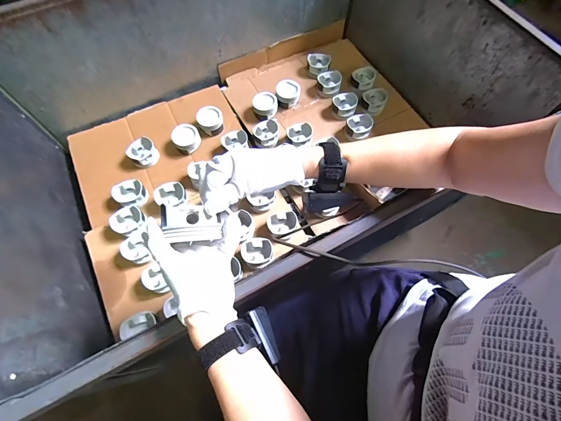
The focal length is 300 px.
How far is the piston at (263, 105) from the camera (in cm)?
93.0
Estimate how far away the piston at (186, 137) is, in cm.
87.6
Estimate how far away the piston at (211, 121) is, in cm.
90.3
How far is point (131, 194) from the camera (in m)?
0.786
